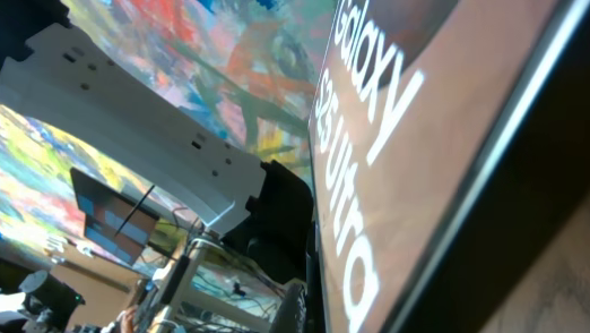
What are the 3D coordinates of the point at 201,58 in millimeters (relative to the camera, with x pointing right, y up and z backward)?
(-255, 296, -1026)

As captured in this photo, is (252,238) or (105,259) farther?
(105,259)

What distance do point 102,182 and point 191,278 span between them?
59.9 cm

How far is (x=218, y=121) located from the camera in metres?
1.230

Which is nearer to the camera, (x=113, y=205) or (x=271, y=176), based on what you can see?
(x=271, y=176)

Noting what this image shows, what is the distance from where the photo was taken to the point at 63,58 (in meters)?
0.271

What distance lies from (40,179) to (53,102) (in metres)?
2.488

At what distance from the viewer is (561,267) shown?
22.3 cm

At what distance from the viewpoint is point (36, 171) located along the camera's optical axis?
222.3cm

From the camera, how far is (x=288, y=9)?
824 millimetres

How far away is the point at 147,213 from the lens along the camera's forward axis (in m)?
1.668

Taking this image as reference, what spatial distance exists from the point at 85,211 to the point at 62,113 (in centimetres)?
191.7

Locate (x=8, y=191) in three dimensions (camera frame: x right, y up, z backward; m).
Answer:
(-2.102, -0.189, -2.752)

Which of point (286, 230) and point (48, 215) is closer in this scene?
point (286, 230)

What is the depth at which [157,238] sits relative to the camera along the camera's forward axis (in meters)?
2.061

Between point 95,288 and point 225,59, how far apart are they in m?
3.392

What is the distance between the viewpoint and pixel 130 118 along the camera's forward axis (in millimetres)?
285

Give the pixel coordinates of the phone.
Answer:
(405, 145)
